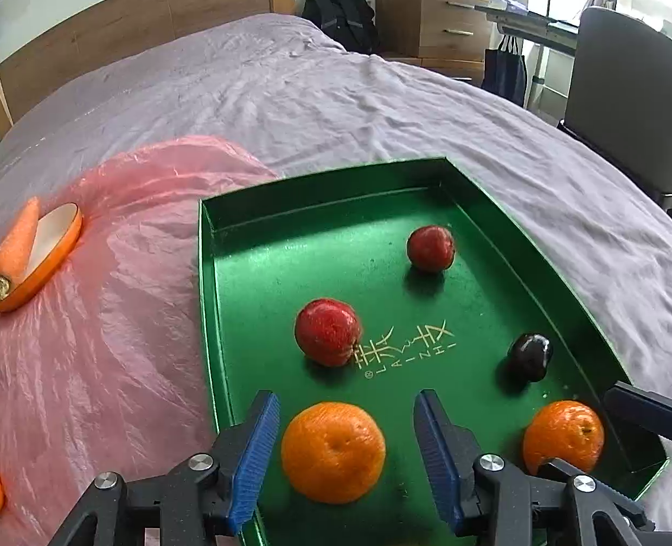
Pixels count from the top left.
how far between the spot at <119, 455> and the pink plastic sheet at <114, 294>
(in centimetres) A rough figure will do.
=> It's about 12 centimetres.
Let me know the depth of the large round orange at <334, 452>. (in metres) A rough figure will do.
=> It's about 0.12 metres away.
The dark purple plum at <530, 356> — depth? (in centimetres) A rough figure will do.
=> Its depth is about 16 centimetres.
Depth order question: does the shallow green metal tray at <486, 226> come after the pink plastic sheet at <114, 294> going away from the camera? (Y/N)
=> Y
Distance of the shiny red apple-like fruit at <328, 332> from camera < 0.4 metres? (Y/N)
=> Y
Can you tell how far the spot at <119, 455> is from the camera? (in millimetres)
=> Around 134 millimetres.
